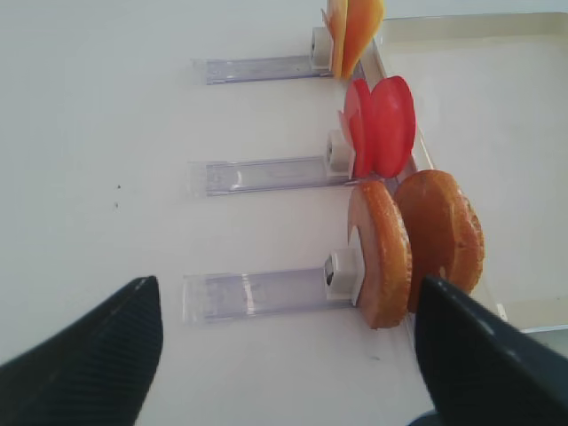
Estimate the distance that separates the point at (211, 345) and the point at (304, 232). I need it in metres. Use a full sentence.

distance from the point at (211, 345) to the point at (304, 232) is roughly 0.116 m

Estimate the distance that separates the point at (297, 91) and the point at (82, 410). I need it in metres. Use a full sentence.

distance from the point at (297, 91) to the point at (82, 410) is roughly 0.417 m

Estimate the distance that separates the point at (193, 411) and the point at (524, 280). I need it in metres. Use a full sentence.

distance from the point at (193, 411) to the point at (524, 280) is roughly 0.263 m

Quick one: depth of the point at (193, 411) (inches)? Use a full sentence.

The distance from the camera to the point at (193, 411) is 11.2 in.

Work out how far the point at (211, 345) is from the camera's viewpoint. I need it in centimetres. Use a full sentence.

The point at (211, 345) is at a depth of 31.0 cm.

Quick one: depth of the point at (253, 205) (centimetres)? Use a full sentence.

The point at (253, 205) has a depth from the camera of 37.9 cm.

